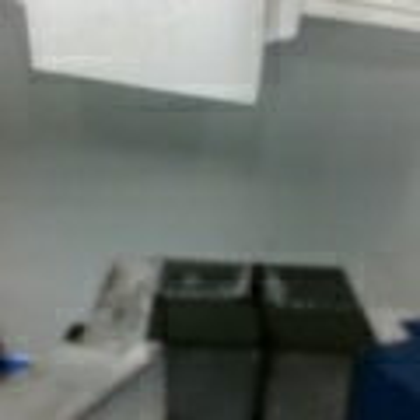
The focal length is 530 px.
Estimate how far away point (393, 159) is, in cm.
13.7
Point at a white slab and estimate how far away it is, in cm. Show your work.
Pixel: (215, 47)
Opposite edges: (33, 50), (260, 50)
Span in the image = 260 - 33 = 227 px
Actual span ~ 4.1 cm
Distance = focal length * actual span / span in the image = 530 * 4.1 / 227 = 9.6 cm
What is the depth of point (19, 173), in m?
0.140
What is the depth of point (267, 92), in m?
0.128
